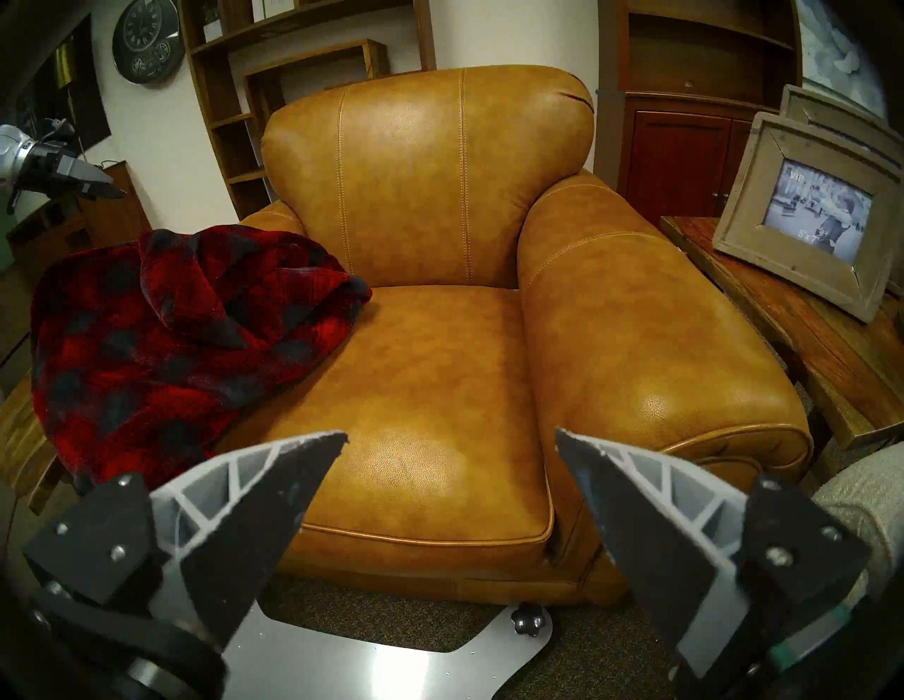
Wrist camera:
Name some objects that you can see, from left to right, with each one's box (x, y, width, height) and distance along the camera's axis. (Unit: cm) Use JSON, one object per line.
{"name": "red plaid blanket", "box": [31, 225, 340, 264], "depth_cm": 41.3}
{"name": "wooden bookshelf", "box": [178, 0, 258, 219], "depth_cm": 158.5}
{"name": "brown leather armchair", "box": [218, 66, 593, 538], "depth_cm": 69.0}
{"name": "wooden cabinet", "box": [618, 92, 145, 133], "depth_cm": 120.1}

